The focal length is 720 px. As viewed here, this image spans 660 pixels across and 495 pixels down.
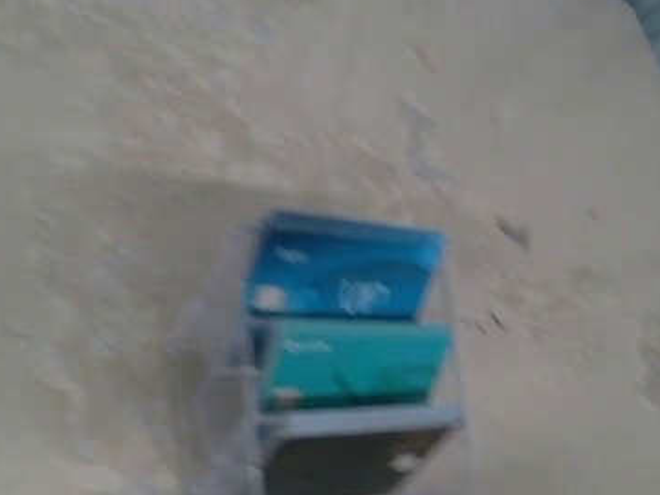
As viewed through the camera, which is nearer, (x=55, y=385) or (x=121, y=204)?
(x=55, y=385)

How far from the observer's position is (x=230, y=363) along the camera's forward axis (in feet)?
0.82

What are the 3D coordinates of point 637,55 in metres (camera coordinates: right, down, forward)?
(0.286, -0.177, 0.718)

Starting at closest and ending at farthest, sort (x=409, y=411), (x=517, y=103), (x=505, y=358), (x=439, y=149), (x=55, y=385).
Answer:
(x=55, y=385) < (x=409, y=411) < (x=505, y=358) < (x=439, y=149) < (x=517, y=103)

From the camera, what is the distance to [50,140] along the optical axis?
29.6 centimetres

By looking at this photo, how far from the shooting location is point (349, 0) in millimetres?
473

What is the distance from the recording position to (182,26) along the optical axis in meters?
0.37

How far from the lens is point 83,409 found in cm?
25.2

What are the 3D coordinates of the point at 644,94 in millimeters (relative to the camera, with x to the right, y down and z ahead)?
(282, -136, 687)

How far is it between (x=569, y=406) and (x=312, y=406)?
8.55 inches

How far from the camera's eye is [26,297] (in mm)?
259

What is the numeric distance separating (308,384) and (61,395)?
0.298 feet

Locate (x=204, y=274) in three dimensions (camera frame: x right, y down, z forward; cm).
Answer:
(-5.5, 1.2, 31.1)

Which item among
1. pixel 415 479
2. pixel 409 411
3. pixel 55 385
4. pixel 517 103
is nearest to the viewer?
pixel 55 385

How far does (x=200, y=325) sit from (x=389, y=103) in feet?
0.74

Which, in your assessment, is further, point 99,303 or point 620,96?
point 620,96

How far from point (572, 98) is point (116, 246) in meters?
0.43

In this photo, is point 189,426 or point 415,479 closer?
point 189,426

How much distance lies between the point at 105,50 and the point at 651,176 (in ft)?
1.54

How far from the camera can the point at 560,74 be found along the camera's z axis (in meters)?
0.60

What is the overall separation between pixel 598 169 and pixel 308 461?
0.41 metres

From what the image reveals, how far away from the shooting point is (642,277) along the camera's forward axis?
538 millimetres

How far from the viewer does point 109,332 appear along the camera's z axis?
0.27 metres
